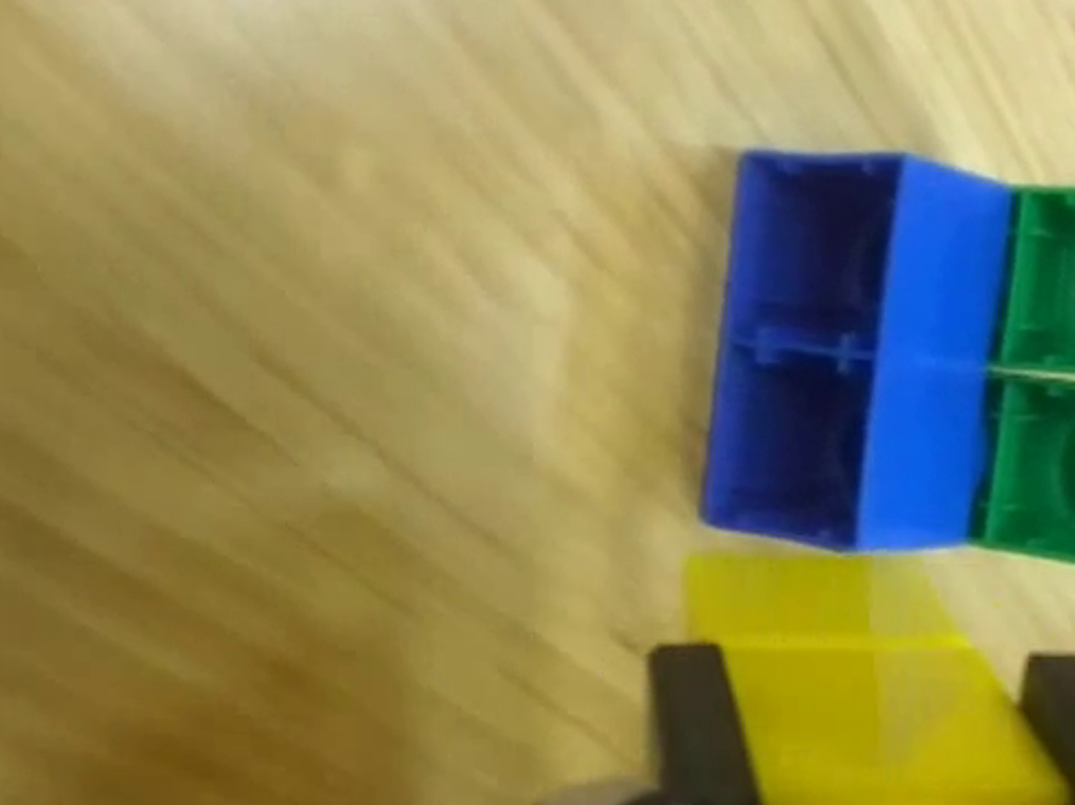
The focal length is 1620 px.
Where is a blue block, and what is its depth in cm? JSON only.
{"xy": [863, 286], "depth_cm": 25.8}
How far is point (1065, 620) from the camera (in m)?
0.40
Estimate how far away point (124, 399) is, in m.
0.19
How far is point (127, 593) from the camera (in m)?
0.19
